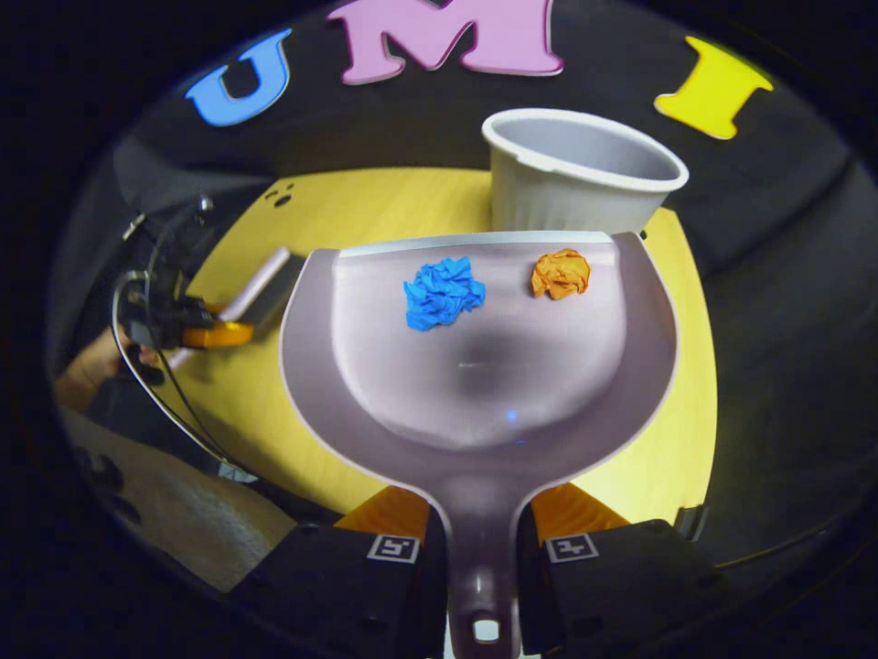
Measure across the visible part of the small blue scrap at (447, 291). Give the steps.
True size ≈ 4.5 cm
Opposite edges: (408, 303), (478, 282)
Apparent size = sqrt((478 - 408)^2 + (303 - 282)^2) = 73 px
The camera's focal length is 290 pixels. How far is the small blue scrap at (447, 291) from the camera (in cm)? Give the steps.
Distance = focal length * true size / apparent size = 290 * 4.5 / 73 = 17.9 cm
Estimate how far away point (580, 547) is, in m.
0.060
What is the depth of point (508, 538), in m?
0.080
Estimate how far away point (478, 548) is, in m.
0.076
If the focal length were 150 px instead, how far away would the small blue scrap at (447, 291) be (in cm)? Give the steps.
Distance = focal length * true size / apparent size = 150 * 4.5 / 73 = 9.2 cm
